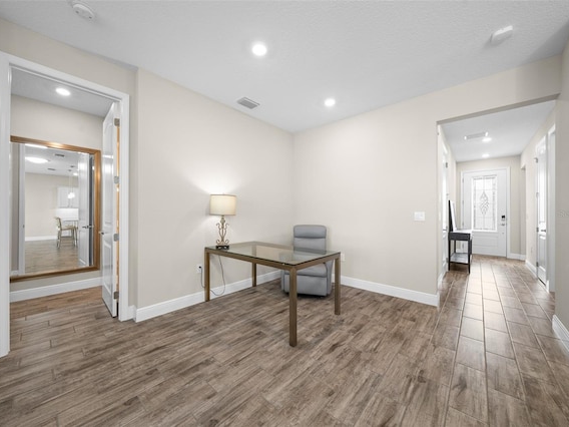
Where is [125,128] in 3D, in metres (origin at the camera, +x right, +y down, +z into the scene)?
(-1.79, -0.95, 2.58)

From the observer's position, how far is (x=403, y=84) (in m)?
2.99

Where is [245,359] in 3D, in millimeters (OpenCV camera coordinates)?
(-331, 1217, 1965)

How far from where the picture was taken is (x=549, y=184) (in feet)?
11.8

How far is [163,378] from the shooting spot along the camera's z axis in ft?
5.60

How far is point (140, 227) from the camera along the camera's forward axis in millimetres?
2559

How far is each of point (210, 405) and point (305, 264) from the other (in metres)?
1.31

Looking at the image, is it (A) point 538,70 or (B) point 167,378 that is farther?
(A) point 538,70

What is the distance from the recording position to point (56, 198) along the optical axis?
383cm

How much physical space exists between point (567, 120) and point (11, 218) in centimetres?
655

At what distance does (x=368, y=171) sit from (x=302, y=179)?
4.14 ft

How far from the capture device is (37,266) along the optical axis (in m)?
3.28

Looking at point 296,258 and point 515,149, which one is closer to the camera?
point 296,258

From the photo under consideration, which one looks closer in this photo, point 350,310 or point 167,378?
point 167,378

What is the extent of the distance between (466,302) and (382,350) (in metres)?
2.04

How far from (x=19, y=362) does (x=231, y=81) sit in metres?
3.34

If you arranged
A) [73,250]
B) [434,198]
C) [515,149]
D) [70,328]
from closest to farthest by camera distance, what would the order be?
[70,328], [434,198], [73,250], [515,149]

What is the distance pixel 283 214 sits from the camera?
4.51 meters

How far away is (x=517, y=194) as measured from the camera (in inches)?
254

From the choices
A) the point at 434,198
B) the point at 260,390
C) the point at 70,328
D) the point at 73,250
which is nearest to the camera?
the point at 260,390

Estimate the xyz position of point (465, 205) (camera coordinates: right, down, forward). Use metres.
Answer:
(5.18, -0.21, 7.12)

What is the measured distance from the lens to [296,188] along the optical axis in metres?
4.67

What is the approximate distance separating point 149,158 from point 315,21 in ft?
7.01
